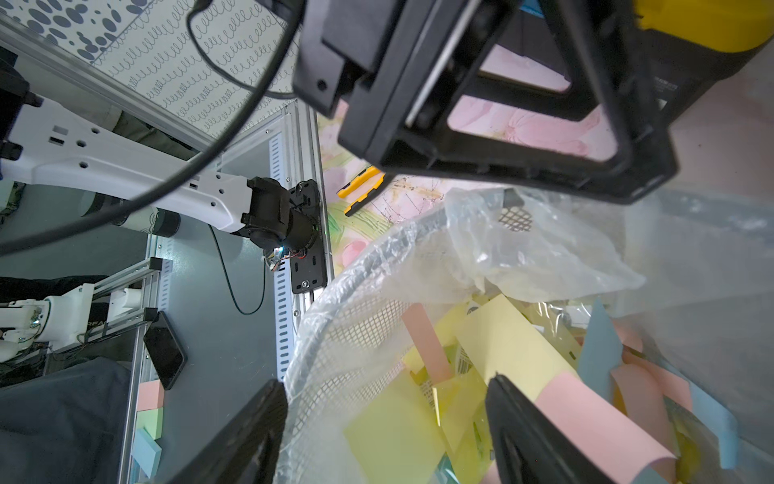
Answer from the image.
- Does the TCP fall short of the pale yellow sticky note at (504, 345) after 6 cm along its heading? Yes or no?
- yes
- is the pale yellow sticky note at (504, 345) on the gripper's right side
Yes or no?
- yes
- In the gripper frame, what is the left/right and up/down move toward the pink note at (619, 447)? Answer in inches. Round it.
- right by 4 in and down by 2 in
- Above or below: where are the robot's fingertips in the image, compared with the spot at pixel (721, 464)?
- above
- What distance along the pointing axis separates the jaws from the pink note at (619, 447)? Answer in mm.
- 9 mm
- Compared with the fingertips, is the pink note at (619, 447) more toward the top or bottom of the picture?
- bottom
